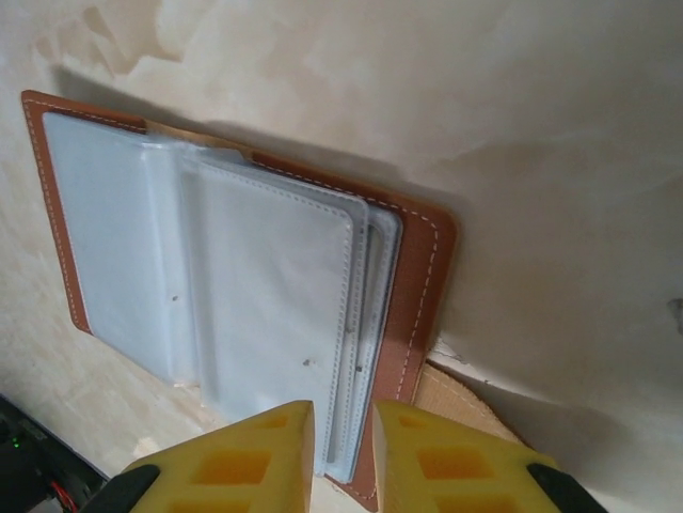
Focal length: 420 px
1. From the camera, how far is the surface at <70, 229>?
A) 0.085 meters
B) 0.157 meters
B
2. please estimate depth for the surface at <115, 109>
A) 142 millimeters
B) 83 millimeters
A
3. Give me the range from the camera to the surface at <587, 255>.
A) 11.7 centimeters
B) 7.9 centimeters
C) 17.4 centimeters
B
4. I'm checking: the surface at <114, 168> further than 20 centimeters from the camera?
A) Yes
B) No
B
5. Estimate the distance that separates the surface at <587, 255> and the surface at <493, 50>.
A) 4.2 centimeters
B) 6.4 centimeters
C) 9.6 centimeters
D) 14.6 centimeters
A
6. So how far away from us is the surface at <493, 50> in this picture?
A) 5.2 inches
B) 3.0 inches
B
